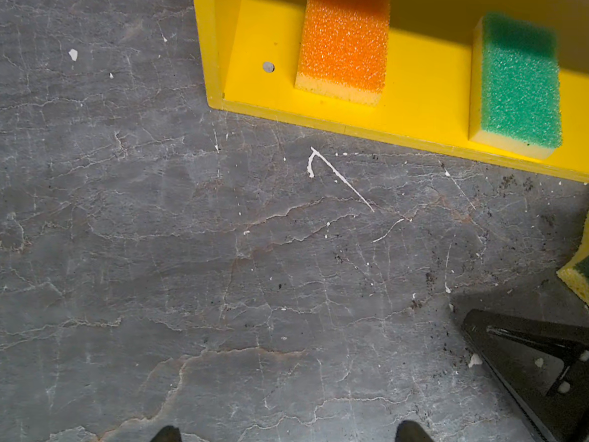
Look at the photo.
<question>Width across the bright green sponge at pixel (519, 81), please. (in mm) Reply in plain English.</question>
<answer>The bright green sponge at pixel (519, 81) is approximately 73mm in width.</answer>
<question>Distance of the orange sponge at pixel (345, 28) relative to the bright green sponge at pixel (519, 81)? (in mm) Reply in plain English.</question>
<answer>The distance from the bright green sponge at pixel (519, 81) to the orange sponge at pixel (345, 28) is 150mm.</answer>
<question>Okay, and how long is the bright green sponge at pixel (519, 81)? (in mm) Reply in plain English.</question>
<answer>The real-world length of the bright green sponge at pixel (519, 81) comes to approximately 116mm.</answer>
<question>Estimate the distance from the camera to the orange sponge at pixel (345, 28). (in mm) Reply in plain English.</question>
<answer>The scene depth at the orange sponge at pixel (345, 28) is 267mm.</answer>
